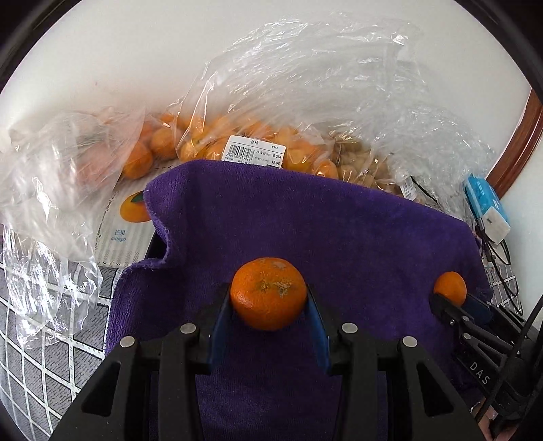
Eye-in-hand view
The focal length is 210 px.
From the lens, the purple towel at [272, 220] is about 164 millimetres away.
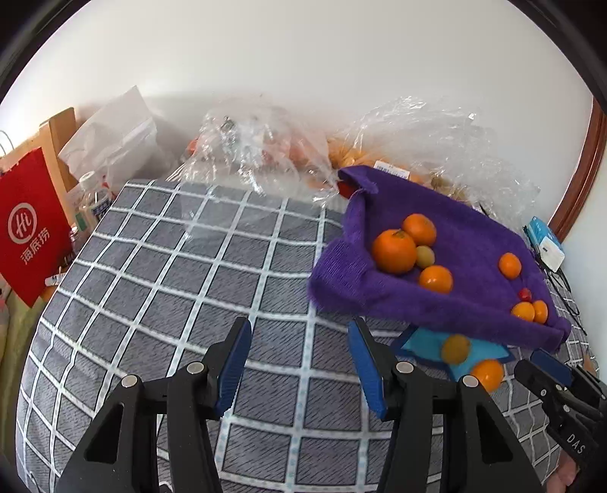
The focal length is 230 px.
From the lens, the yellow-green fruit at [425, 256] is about 206 millimetres away.
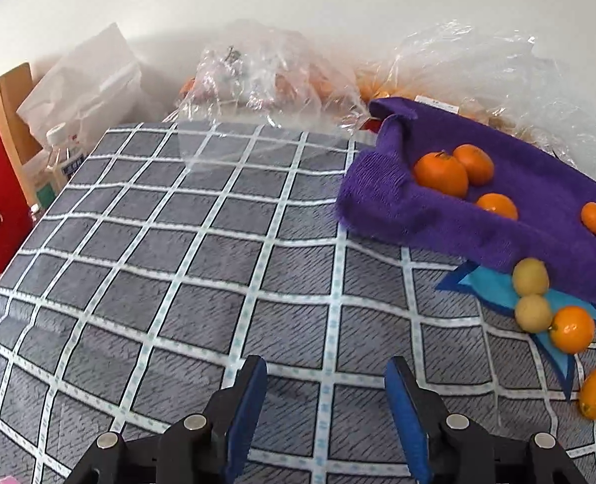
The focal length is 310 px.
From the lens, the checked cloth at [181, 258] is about 168 millimetres away.
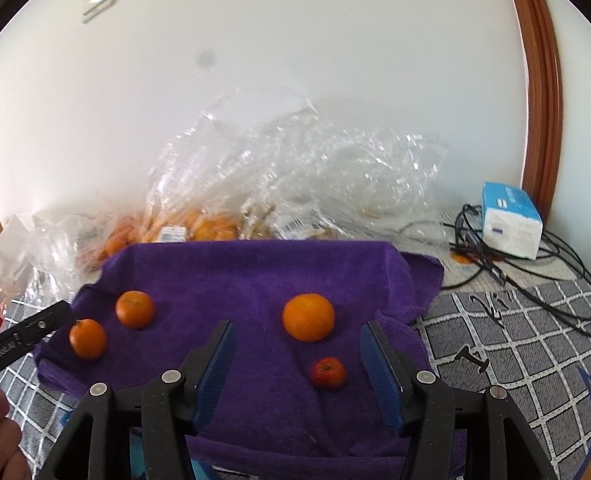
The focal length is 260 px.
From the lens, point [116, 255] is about 285 millimetres away.
